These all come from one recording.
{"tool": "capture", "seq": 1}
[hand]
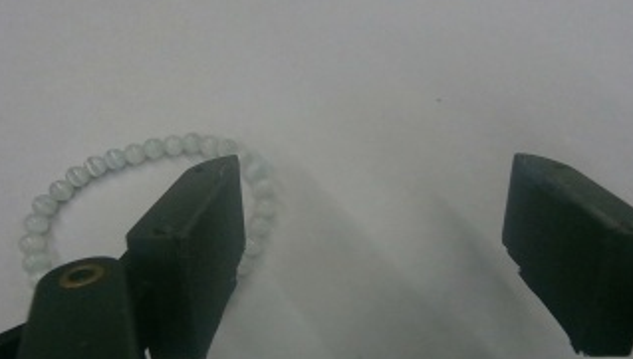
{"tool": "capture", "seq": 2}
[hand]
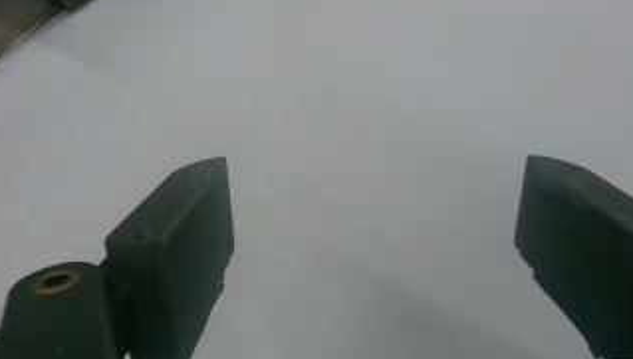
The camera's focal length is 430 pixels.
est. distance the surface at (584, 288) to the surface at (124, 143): 7 inches
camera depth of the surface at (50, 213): 7 inches
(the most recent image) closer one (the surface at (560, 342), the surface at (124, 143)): the surface at (560, 342)
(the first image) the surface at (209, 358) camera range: 4 inches
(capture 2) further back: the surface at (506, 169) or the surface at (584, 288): the surface at (506, 169)
